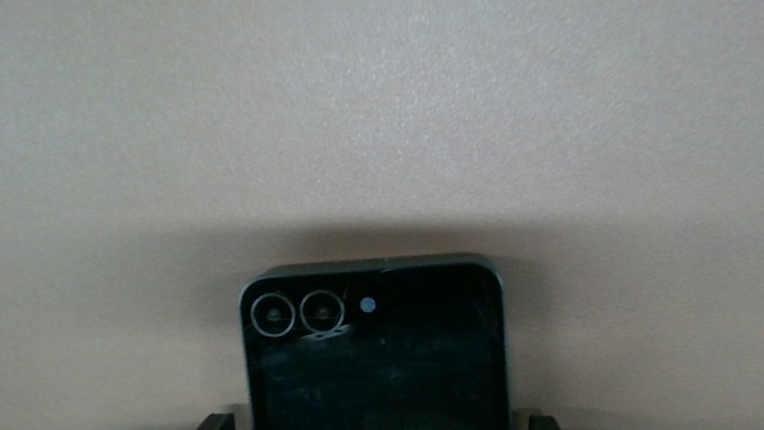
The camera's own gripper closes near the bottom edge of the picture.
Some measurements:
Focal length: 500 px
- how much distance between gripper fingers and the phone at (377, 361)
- 47 mm
